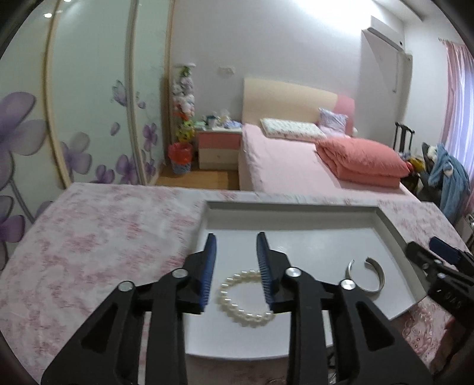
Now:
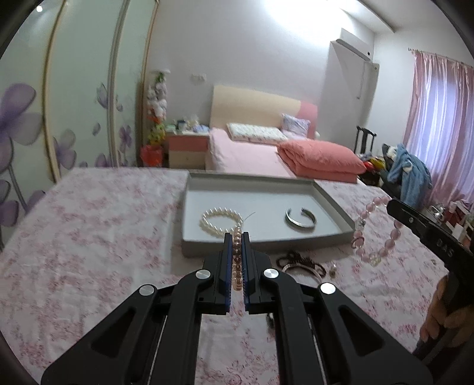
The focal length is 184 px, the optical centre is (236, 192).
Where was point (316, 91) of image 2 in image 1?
[352, 83]
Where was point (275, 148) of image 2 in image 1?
[313, 146]
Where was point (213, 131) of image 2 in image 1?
[245, 127]
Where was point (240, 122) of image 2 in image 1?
[275, 117]
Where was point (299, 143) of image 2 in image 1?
[340, 142]
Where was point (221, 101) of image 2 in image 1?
[253, 95]
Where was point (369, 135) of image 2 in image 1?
[407, 132]
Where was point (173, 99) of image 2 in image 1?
[200, 93]
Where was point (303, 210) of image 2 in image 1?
[367, 260]
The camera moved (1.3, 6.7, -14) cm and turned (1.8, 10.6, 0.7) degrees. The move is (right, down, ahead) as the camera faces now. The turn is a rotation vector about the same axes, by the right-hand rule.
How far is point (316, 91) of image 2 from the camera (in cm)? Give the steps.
In image 1: (352, 83)
Lens distortion: too large to triangulate
Depth ≈ 218.5 cm
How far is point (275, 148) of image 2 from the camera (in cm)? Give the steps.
In image 1: (313, 146)
Lens distortion: too large to triangulate
Depth ≈ 187.2 cm
